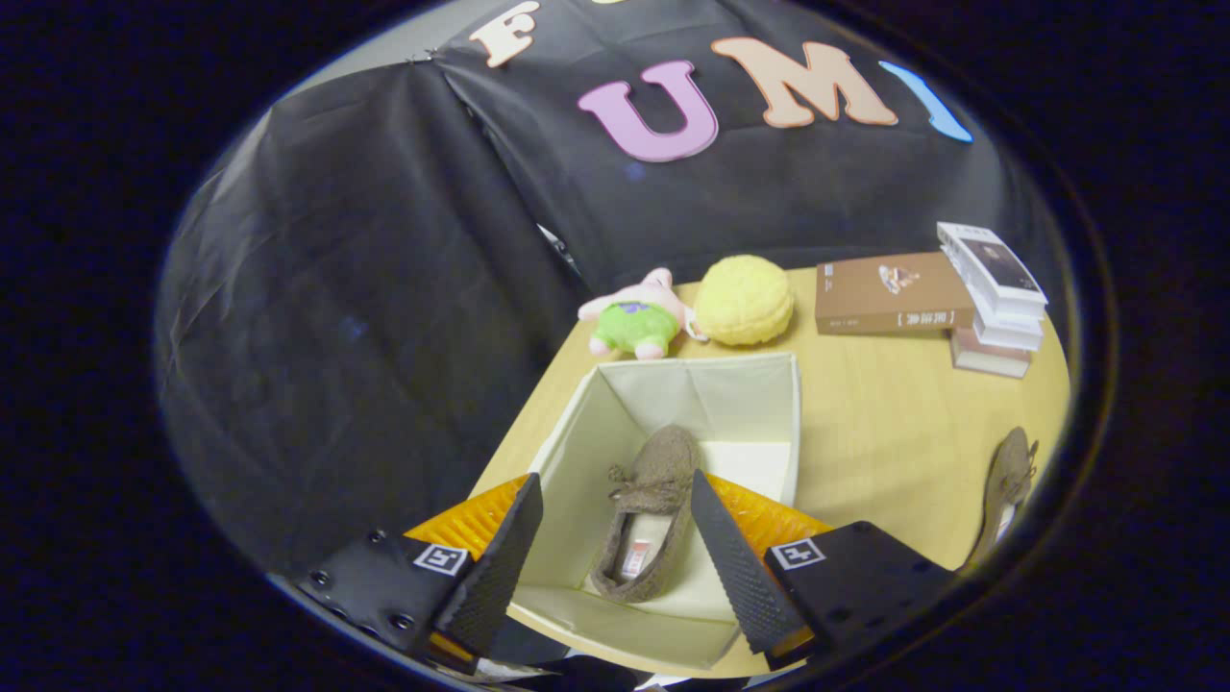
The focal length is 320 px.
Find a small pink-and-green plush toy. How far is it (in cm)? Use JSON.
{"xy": [642, 313], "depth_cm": 50.6}
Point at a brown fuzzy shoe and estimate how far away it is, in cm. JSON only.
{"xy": [651, 496], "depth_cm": 28.3}
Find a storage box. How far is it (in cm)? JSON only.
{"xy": [727, 397], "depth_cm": 28.7}
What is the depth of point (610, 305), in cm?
53.8
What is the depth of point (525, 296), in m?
0.761
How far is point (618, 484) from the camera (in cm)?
32.3
